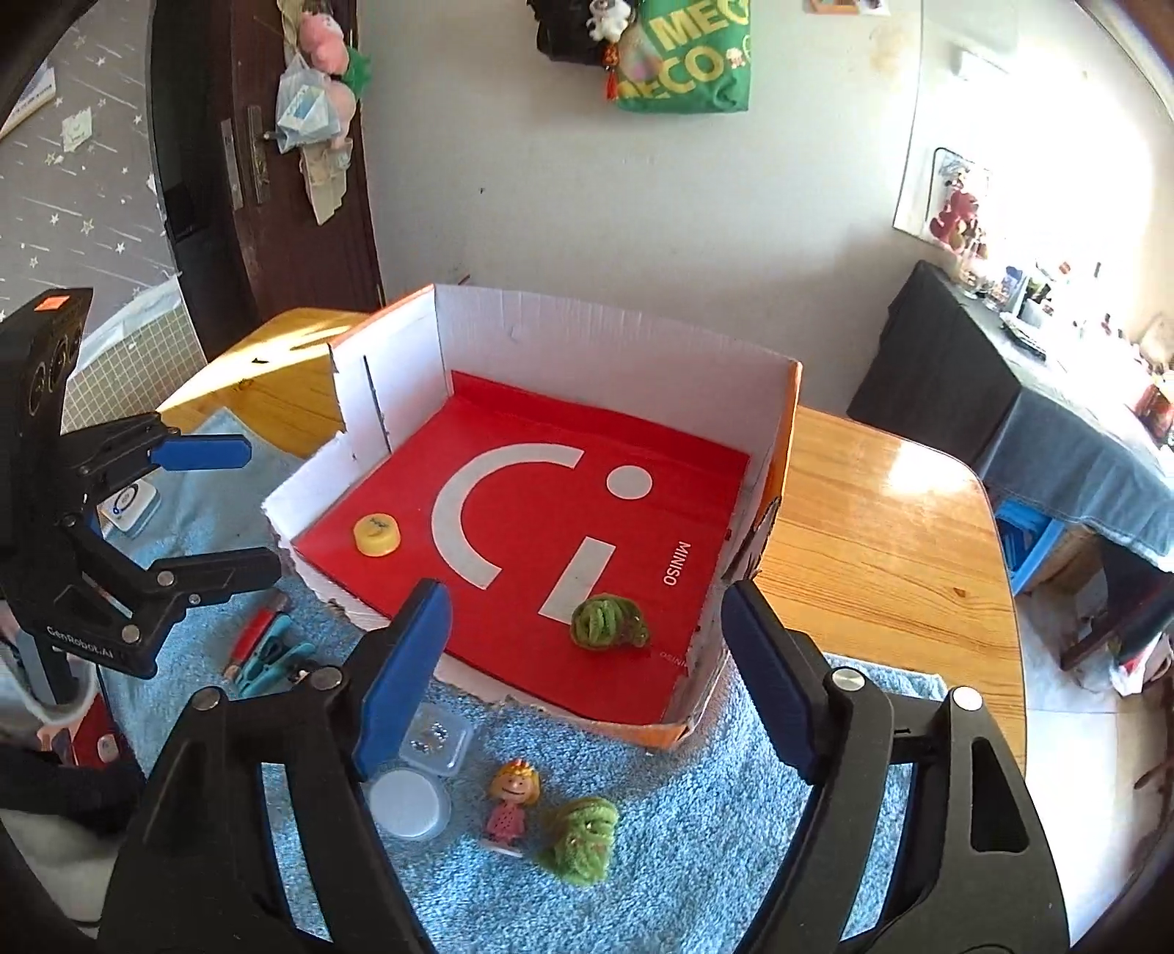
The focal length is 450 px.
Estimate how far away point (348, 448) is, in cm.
29.9
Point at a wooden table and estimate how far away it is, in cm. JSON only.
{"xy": [881, 529], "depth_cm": 29.6}
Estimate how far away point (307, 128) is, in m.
0.711
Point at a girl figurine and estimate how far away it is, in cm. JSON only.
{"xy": [508, 804], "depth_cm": 16.1}
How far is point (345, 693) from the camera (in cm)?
6.7
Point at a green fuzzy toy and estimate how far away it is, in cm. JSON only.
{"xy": [580, 835], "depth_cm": 13.9}
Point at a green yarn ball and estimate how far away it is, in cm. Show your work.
Position in the image: (609, 622)
Opposite edges: (571, 624), (644, 619)
Size in pixels = sqrt((644 - 571)**2 + (624 - 619)**2) = 73 px
True size ~ 3.6 cm
Distance from the camera = focal length * true size / size in pixels = 450 * 3.6 / 73 = 22.2 cm
